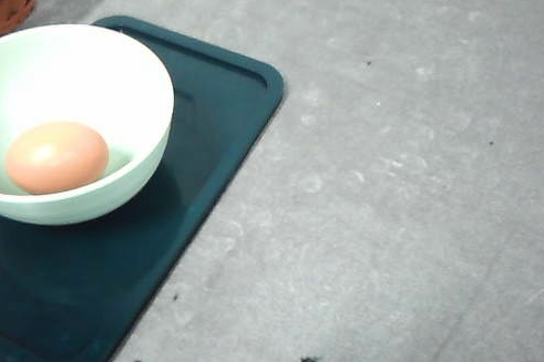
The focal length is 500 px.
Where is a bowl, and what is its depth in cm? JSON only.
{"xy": [92, 75], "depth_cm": 30.8}
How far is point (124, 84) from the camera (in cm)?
30.3
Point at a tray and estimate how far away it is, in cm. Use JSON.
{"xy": [45, 299], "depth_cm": 27.6}
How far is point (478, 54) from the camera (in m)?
0.39
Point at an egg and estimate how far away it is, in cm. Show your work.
Location: (54, 157)
Edge pixels: (5, 167), (107, 145)
Size in the image = sqrt((107 - 5)^2 + (167 - 145)^2) = 104 px
Real size ≈ 5.8 cm
Distance = focal length * real size / size in the image = 500 * 5.8 / 104 = 27.9 cm
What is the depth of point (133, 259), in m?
0.29
